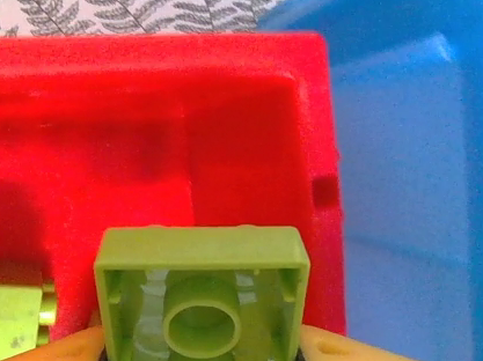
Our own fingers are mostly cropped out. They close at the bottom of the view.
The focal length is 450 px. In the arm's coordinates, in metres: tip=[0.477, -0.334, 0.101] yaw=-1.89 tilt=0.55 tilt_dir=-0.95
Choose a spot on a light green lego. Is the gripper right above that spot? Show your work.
Light green lego: pixel (200, 274)
Spot straight below the gripper: (201, 347)
Gap right in the image ≈ -0.008 m
Gap up in the image ≈ 0.020 m
Image right, in the arm's axes = (cos(yaw), sin(yaw)) = (cos(-1.89), sin(-1.89)) = (-0.314, -0.949)
Image up, in the arm's axes = (-sin(yaw), cos(yaw)) = (0.949, -0.314)
Move = gap right * image right + gap up * image up = -0.008 * (-0.314, -0.949) + 0.020 * (0.949, -0.314) = (0.021, 0.001) m
New position = tip + move = (0.477, -0.334) + (0.021, 0.001) = (0.498, -0.333) m
Distance to move = sqrt(0.021^2 + 0.001^2) = 0.021 m
Lined up (within 0.02 m)? 0.021 >= 0.02, so no
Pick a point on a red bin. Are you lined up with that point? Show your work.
Red bin: pixel (108, 135)
Spot straight below the gripper: (201, 347)
Gap right in the image ≈ -0.008 m
Gap up in the image ≈ 0.050 m
Image right, in the arm's axes = (cos(yaw), sin(yaw)) = (cos(-1.89), sin(-1.89)) = (-0.314, -0.949)
Image up, in the arm's axes = (-sin(yaw), cos(yaw)) = (0.949, -0.314)
Move = gap right * image right + gap up * image up = -0.008 * (-0.314, -0.949) + 0.050 * (0.949, -0.314) = (0.050, -0.008) m
New position = tip + move = (0.477, -0.334) + (0.050, -0.008) = (0.527, -0.342) m
Distance to move = sqrt(0.050^2 + (-0.008)^2) = 0.051 m
Lined up (within 0.02 m)? 0.051 >= 0.02, so no
